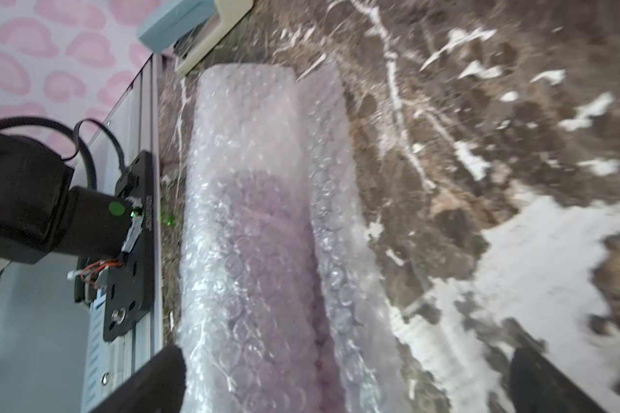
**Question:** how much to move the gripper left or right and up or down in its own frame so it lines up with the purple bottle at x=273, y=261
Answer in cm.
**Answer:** 3.7 centimetres left, then 2.5 centimetres down

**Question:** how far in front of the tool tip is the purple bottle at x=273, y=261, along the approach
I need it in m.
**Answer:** about 0.070 metres

